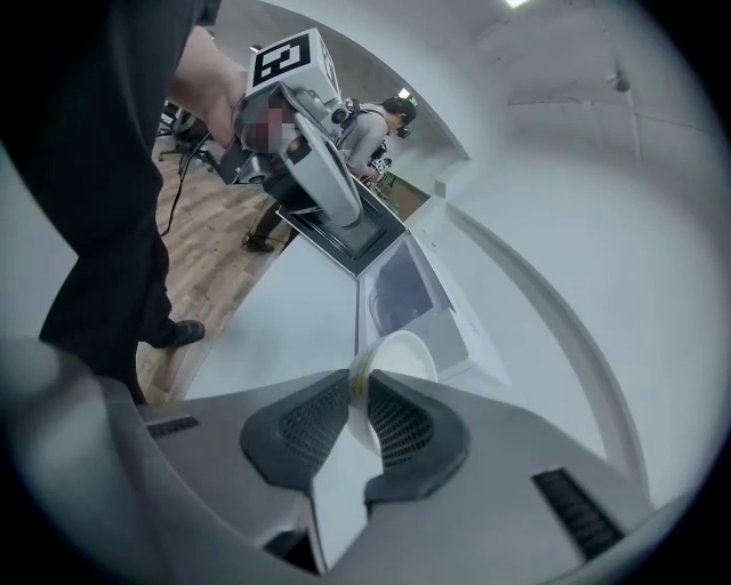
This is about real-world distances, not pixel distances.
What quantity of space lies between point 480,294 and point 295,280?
4.945ft

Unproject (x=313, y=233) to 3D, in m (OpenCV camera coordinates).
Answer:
(-0.166, -0.184, 0.540)

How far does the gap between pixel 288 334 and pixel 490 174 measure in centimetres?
272.7

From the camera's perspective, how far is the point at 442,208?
7.315 ft

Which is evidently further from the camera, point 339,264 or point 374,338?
point 339,264

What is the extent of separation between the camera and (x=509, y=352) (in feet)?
3.097

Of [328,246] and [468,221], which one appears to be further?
[468,221]

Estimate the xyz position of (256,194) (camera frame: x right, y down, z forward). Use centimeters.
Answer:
(-128.6, -113.4, 171.4)

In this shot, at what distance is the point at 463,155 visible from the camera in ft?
6.257

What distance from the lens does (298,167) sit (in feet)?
0.389

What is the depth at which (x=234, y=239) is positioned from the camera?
47.09 inches

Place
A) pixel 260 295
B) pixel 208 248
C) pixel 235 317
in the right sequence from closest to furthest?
pixel 235 317
pixel 260 295
pixel 208 248

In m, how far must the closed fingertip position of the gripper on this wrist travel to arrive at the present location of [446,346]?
0.145

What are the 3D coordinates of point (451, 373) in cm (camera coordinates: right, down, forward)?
(10.9, 10.4, 18.9)

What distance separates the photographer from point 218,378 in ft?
0.619

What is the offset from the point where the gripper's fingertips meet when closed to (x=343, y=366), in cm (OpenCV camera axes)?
(-3.9, 11.8, 25.7)

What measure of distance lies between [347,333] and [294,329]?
147mm

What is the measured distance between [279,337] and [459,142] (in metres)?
2.838

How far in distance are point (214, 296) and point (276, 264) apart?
85.0cm

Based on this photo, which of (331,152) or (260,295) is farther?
(260,295)

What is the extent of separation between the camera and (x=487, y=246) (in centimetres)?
148.5

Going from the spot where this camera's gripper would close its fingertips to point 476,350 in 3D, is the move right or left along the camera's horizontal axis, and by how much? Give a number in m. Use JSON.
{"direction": "right", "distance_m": 0.166}

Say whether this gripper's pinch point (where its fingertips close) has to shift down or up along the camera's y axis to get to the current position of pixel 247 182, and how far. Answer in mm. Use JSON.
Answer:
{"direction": "up", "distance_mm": 166}

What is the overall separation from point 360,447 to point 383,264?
0.498 metres

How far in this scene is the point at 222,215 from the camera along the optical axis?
121.0 centimetres

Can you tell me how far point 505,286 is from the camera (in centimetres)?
118.3

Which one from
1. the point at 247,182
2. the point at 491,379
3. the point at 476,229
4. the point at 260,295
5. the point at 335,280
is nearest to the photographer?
the point at 247,182
